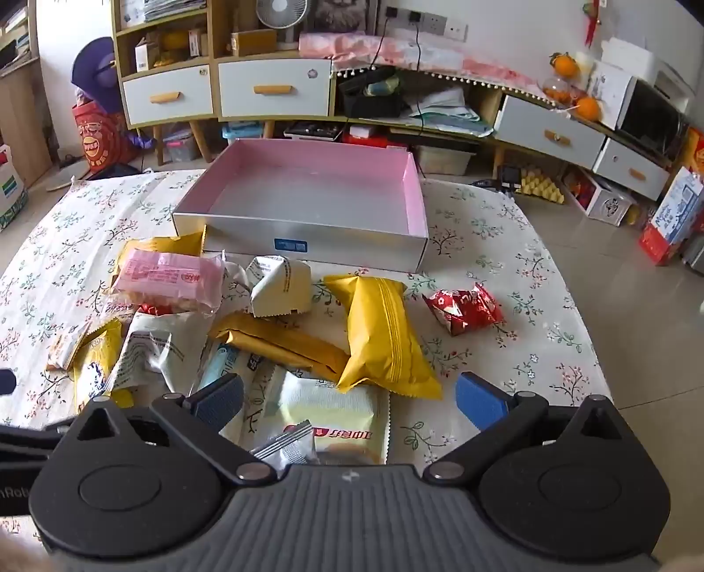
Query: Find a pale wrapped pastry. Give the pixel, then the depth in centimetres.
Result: [330, 409], 20.4 cm
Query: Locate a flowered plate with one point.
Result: no flowered plate visible
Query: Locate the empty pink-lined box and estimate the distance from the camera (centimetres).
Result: [308, 194], 39.2 cm
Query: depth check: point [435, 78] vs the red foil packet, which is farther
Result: point [435, 78]
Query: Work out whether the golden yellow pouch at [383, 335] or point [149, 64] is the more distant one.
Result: point [149, 64]
